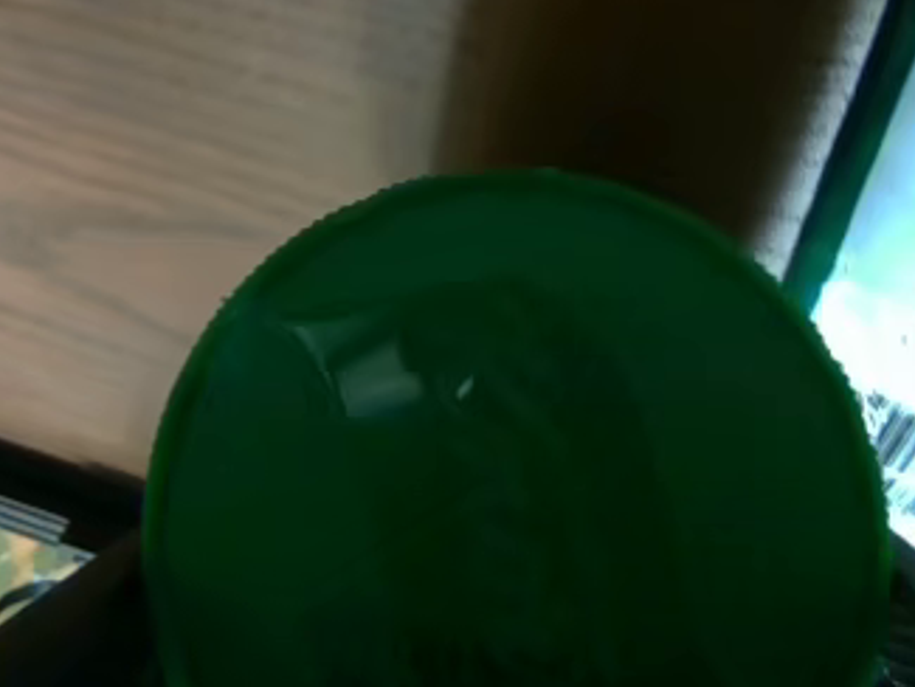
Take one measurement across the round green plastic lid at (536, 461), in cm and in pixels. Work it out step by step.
Real size ≈ 6.2 cm
Edge pixels: (153, 461), (874, 461)
Apparent size = 874 - 153 = 721 px
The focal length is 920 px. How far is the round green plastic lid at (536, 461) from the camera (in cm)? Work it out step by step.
Distance from the camera = focal length · real size / apparent size = 920 · 6.2 / 721 = 7.9 cm
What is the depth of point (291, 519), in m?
0.08
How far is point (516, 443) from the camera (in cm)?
7.8
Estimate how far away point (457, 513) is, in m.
0.08
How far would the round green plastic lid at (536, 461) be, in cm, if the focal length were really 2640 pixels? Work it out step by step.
Distance from the camera = focal length · real size / apparent size = 2640 · 6.2 / 721 = 22.7 cm
